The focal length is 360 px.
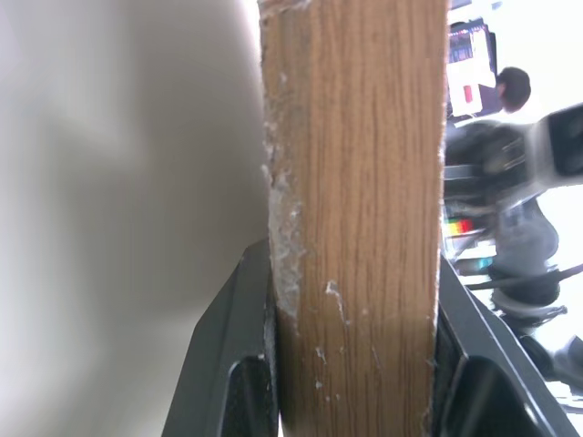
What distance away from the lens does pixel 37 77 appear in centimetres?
7.4

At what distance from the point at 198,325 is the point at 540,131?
0.675 feet

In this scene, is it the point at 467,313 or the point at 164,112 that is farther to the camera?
the point at 164,112

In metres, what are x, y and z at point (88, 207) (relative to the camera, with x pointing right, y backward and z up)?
(-0.045, -0.080, 0.003)

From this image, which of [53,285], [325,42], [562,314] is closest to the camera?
[325,42]

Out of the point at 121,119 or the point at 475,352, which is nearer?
the point at 475,352

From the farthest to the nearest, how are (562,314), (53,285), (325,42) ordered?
(562,314)
(53,285)
(325,42)

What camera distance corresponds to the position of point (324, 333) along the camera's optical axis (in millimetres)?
58

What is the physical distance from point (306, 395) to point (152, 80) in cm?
8.8

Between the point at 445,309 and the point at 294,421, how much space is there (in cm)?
3.4

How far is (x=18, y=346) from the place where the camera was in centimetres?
6.7

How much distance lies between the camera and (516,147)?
19.4 cm

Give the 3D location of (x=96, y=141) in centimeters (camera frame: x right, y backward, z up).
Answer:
(-4.5, -8.2, 1.8)

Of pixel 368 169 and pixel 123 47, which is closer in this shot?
pixel 368 169

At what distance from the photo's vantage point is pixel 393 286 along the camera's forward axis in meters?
0.057

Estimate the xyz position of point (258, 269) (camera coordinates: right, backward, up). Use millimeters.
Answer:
(-7, -72, -10)

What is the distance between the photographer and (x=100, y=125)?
0.275ft

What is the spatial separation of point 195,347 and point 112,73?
0.232 feet

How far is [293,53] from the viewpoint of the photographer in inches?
2.05

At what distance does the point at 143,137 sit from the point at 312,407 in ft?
0.247

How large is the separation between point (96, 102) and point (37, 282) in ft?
0.140

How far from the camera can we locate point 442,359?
0.059m

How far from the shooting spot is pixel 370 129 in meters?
0.053
